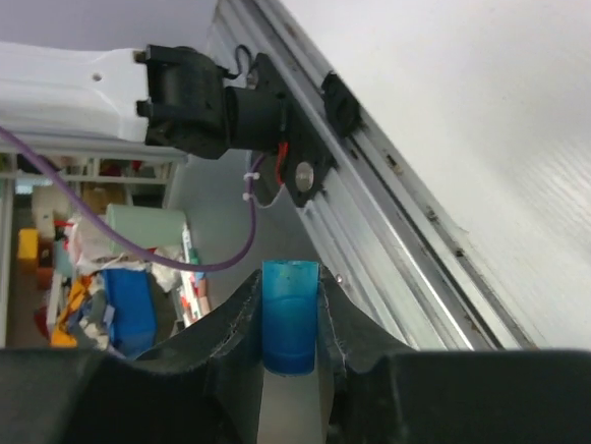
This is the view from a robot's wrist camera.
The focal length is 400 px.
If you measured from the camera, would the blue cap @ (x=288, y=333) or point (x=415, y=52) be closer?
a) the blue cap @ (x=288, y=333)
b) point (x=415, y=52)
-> a) the blue cap @ (x=288, y=333)
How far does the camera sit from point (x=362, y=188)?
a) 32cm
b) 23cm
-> a) 32cm
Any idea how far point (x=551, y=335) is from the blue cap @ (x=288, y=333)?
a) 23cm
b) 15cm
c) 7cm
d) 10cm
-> b) 15cm
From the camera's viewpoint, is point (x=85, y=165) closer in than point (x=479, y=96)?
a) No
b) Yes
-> a) No
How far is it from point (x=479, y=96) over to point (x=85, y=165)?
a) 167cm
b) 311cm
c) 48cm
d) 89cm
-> a) 167cm
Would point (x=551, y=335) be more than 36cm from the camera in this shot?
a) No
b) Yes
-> a) No
